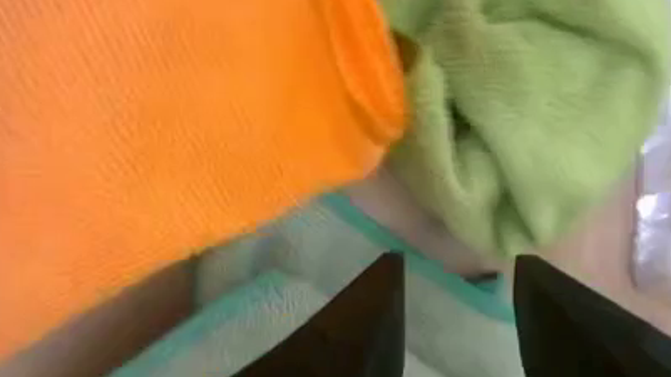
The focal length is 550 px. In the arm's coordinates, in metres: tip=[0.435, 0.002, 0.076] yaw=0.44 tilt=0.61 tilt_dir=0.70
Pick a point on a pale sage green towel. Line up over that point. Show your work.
Pale sage green towel: pixel (285, 305)
Going straight down, the gripper lands at: (310, 200)
Error right in the picture ≈ -0.015 m
Error up in the picture ≈ -0.027 m
Picture right, in the arm's axes = (cos(yaw), sin(yaw)) = (cos(0.44), sin(0.44)) = (0.905, 0.426)
Picture up, in the arm's axes = (-sin(yaw), cos(yaw)) = (-0.426, 0.905)
Move = error right × picture right + error up × picture up = -0.015 × (0.905, 0.426) + (-0.027) × (-0.426, 0.905) = (-0.002, -0.031) m
New position = tip + move = (0.435, 0.002) + (-0.002, -0.031) = (0.433, -0.029) m
Length of the move = √((-0.002)² + (-0.031)²) = 0.031 m
Already lined up (within 0.02 m)? 0.031 ≥ 0.02, so no
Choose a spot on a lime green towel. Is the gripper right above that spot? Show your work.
Lime green towel: pixel (542, 71)
Going straight down, the gripper lands at: (310, 200)
Error right in the picture ≈ 0.075 m
Error up in the picture ≈ 0.040 m
Picture right, in the arm's axes = (cos(yaw), sin(yaw)) = (cos(0.44), sin(0.44)) = (0.905, 0.426)
Picture up, in the arm's axes = (-sin(yaw), cos(yaw)) = (-0.426, 0.905)
Move = error right × picture right + error up × picture up = 0.075 × (0.905, 0.426) + 0.040 × (-0.426, 0.905) = (0.051, 0.068) m
New position = tip + move = (0.435, 0.002) + (0.051, 0.068) = (0.486, 0.070) m
Length of the move = √(0.051² + 0.068²) = 0.085 m
Lined up (within 0.02 m)? 0.085 ≥ 0.02, so no
